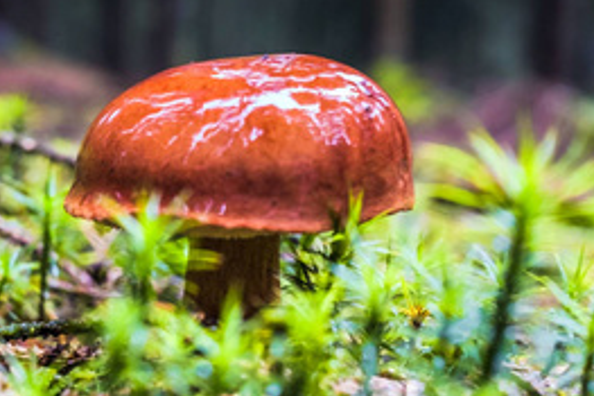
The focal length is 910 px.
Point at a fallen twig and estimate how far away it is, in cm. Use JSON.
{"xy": [12, 238], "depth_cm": 21.7}
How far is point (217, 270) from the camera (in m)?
0.20
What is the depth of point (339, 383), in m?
0.16
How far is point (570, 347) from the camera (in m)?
0.16
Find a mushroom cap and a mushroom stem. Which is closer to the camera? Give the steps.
Mushroom cap: pixel (247, 145), depth: about 17.1 cm
Mushroom stem: pixel (236, 274), depth: about 19.6 cm
Comparison: 17.1 < 19.6
Answer: mushroom cap
